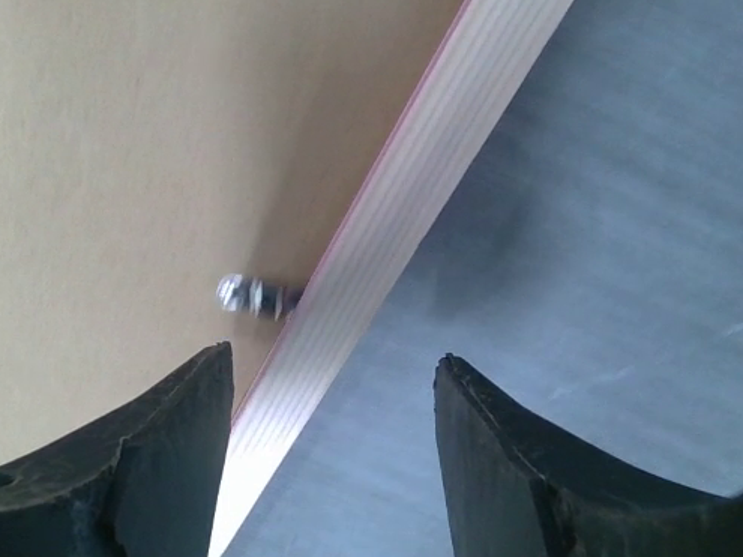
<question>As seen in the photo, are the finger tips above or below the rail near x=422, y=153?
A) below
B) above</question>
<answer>A</answer>
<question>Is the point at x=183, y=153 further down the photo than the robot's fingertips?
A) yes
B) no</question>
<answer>B</answer>
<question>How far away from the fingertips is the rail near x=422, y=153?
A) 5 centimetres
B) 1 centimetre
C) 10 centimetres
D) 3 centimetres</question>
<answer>A</answer>
